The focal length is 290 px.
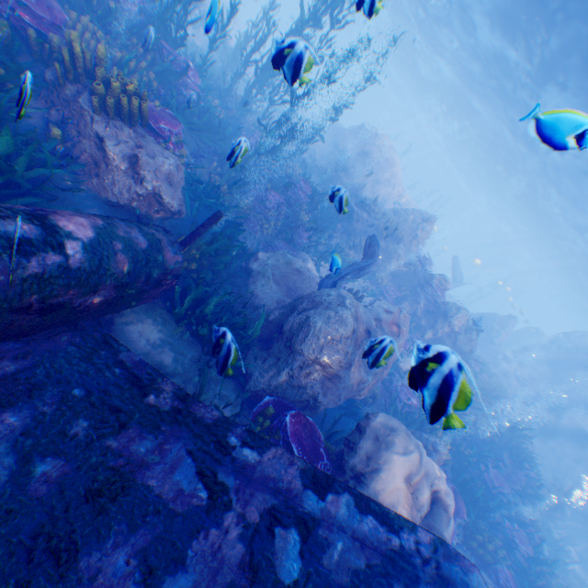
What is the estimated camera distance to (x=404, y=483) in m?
5.05

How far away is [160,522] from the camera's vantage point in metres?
2.66

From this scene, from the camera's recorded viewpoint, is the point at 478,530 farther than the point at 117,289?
Yes

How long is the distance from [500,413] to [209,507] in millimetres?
15978

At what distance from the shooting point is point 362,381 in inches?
295

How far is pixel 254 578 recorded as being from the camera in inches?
102

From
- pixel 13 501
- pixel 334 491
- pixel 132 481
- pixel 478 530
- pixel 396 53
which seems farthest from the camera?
pixel 396 53

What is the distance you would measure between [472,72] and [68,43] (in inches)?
1060

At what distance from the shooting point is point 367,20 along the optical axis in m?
37.5

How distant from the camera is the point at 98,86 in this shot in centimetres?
527

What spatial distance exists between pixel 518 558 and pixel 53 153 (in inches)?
700

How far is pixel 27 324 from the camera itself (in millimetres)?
3207

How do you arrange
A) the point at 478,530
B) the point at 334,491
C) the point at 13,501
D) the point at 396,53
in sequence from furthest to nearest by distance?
the point at 396,53
the point at 478,530
the point at 334,491
the point at 13,501

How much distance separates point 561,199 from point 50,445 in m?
32.4

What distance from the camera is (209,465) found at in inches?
130

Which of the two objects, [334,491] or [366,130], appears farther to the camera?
[366,130]

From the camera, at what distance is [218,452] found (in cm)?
346

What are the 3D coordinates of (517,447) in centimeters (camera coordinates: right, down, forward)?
(970, 667, 1274)

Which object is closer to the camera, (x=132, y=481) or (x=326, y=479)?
(x=132, y=481)

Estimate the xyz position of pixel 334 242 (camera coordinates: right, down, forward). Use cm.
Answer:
(211, -267, 1514)

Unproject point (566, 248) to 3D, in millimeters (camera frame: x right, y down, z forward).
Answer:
(27522, -4595, 29703)

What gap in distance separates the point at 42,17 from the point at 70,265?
634cm

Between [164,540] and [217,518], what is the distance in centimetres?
49
